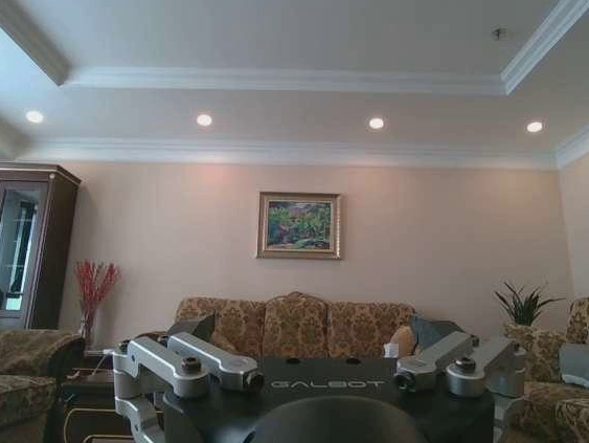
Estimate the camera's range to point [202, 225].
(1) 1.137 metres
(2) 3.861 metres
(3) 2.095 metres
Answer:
2
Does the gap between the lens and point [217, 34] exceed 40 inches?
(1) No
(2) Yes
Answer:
2
